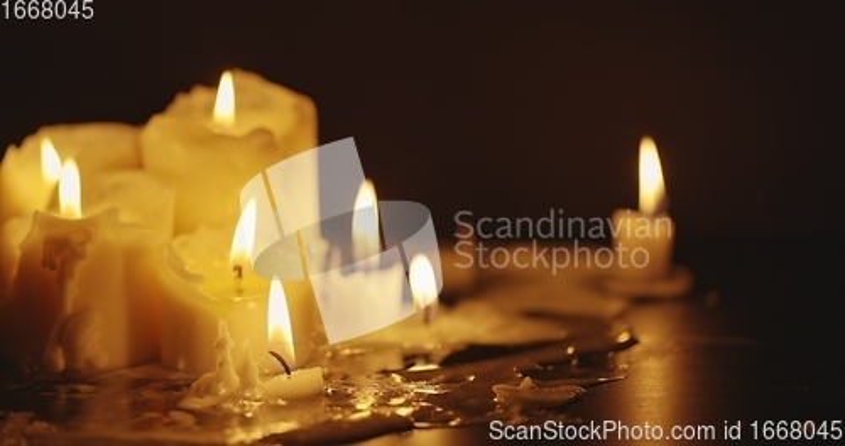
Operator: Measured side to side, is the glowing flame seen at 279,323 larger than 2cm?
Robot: no
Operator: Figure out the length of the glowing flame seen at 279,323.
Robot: Maybe 3.1cm.
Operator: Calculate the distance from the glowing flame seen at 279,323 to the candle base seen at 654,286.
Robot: Around 23.9cm, point to point.
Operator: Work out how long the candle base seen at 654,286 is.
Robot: 3.9cm or so.
